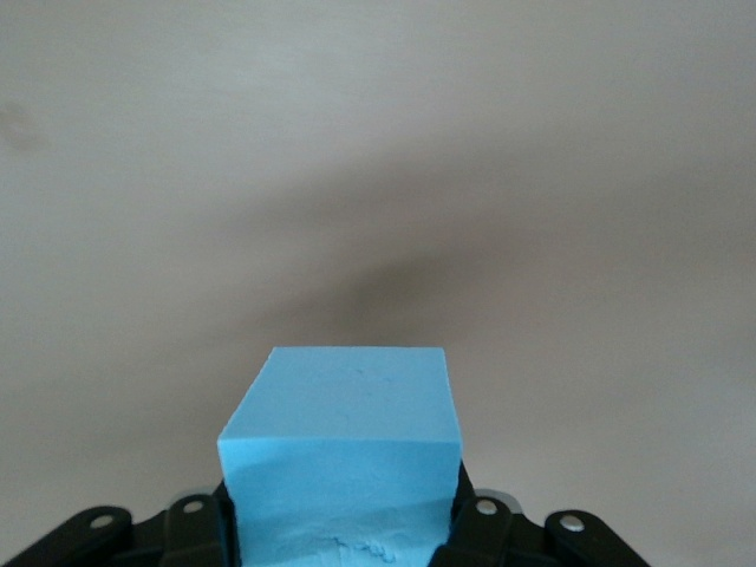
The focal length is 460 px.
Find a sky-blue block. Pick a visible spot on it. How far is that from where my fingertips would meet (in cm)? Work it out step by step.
Where the fingertips would meet: pixel (352, 461), depth ≈ 16.4 cm
Sky-blue block: pixel (339, 448), depth ≈ 11.9 cm
Forward = object depth - fingertip depth = 11.9 - 16.4 = -4.5 cm
Right of the fingertips ≈ -0.1 cm
Down from the fingertips ≈ -2.1 cm
Distance = √(forward² + right² + down²) = √((-4.5)² + (-0.1)² + (-2.1)²) = 5.0 cm
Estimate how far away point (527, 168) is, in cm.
32.4
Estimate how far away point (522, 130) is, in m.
0.314
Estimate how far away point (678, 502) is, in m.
0.463
